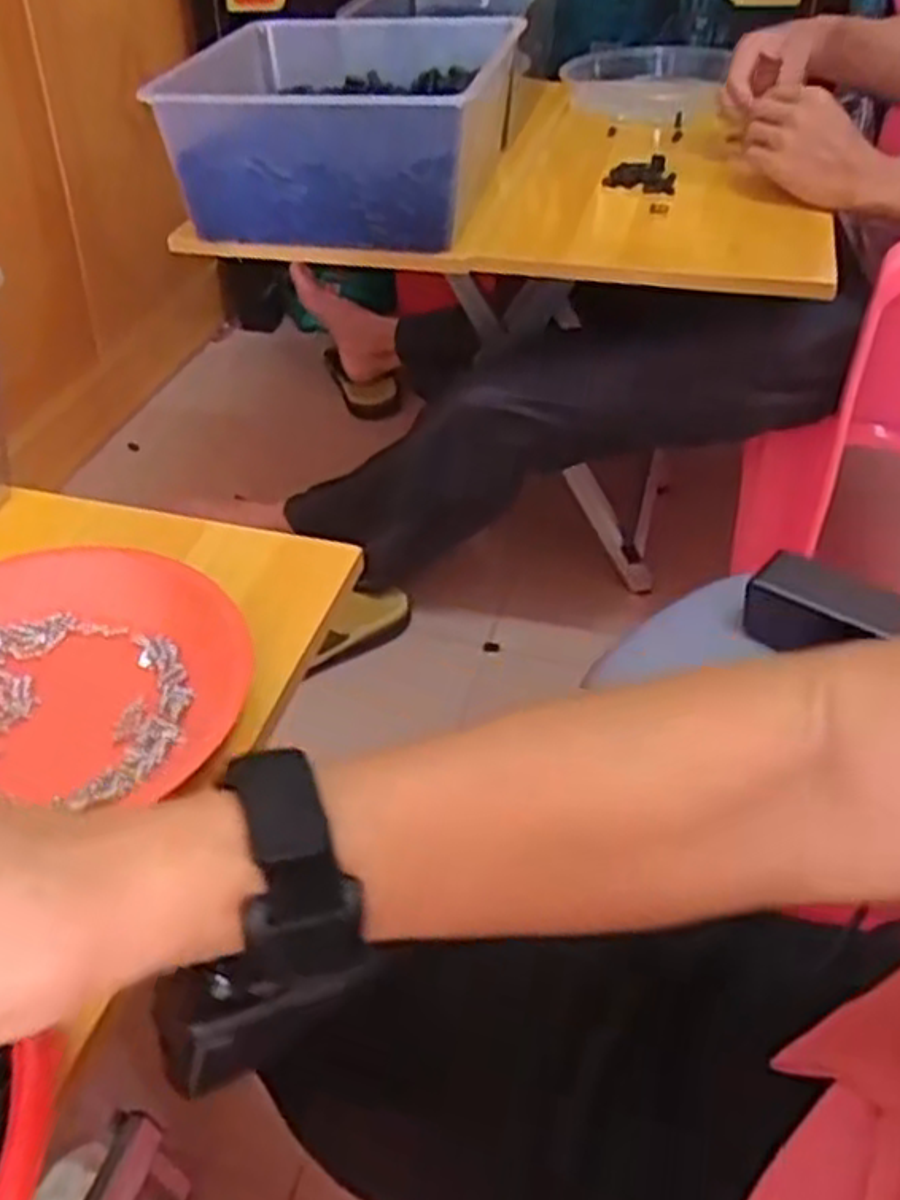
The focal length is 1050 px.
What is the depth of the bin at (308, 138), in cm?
101.0
